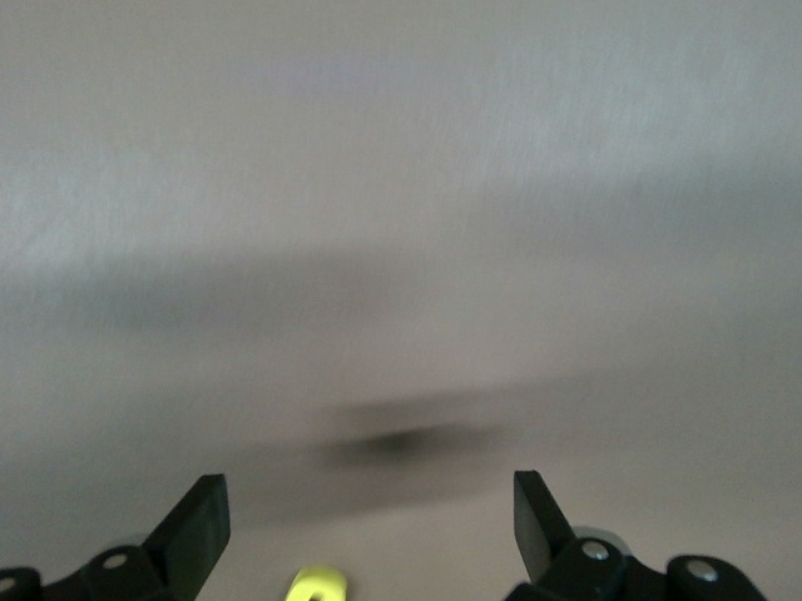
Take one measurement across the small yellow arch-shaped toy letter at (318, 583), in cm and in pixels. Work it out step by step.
True size ≈ 2.3 cm
Opposite edges: (292, 583), (346, 583)
Apparent size = 346 − 292 = 54 px
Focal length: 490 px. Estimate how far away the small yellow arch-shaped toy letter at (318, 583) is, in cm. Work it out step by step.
Distance from the camera = focal length × true size ÷ apparent size = 490 × 2.3 ÷ 54 = 20.9 cm
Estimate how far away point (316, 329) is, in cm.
19.1
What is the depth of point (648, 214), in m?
0.185
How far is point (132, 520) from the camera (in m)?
0.205
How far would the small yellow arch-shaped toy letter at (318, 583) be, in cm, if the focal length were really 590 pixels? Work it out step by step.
Distance from the camera = focal length × true size ÷ apparent size = 590 × 2.3 ÷ 54 = 25.1 cm
